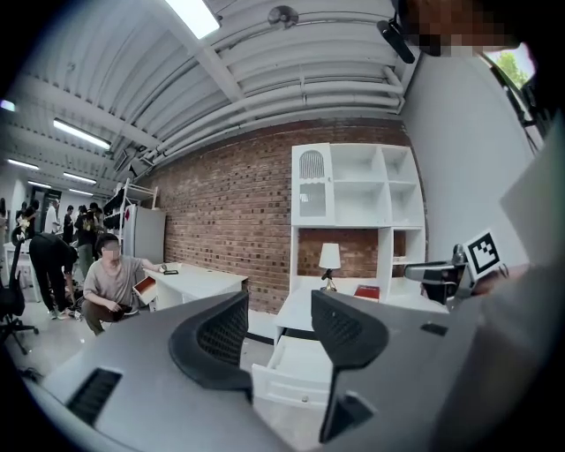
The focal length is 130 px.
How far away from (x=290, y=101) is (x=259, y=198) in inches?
43.39

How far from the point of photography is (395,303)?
25.37 inches

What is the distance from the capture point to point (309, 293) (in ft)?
3.044

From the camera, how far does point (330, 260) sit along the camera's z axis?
894 mm

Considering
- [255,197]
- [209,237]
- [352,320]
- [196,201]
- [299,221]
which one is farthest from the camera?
[196,201]

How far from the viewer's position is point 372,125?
44.76 inches

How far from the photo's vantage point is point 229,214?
4.871 feet

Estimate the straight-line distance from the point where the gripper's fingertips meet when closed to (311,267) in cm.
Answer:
116.4

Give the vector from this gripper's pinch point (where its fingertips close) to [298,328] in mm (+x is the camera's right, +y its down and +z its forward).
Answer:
(74, 435, 419)

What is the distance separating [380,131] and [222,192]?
2001 mm

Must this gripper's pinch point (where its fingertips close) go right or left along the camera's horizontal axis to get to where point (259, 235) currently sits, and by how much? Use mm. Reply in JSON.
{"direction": "left", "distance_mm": 226}

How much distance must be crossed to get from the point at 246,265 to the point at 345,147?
1446 mm

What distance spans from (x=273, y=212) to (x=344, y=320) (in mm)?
1288

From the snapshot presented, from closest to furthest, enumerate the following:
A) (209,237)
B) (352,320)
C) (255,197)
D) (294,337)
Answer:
(352,320) → (294,337) → (255,197) → (209,237)

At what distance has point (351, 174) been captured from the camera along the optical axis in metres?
1.098

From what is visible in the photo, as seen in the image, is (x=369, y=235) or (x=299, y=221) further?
(x=369, y=235)

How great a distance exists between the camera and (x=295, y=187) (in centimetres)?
96.2

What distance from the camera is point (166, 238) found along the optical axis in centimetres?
182.2

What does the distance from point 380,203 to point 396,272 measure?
654mm

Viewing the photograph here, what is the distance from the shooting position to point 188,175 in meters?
1.797

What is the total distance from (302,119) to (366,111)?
0.807 m

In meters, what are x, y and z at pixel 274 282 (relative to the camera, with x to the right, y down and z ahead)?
(-0.062, 0.583, 1.267)

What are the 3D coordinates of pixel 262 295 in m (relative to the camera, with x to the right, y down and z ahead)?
(-0.193, 0.738, 1.288)

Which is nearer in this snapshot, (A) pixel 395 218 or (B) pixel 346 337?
(B) pixel 346 337

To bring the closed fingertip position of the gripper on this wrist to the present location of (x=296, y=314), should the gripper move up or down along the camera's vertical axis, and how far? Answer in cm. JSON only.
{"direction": "down", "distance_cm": 43.8}

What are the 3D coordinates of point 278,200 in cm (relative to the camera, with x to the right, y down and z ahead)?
(-2.7, -23.9, 133.7)

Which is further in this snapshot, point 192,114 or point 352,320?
point 192,114
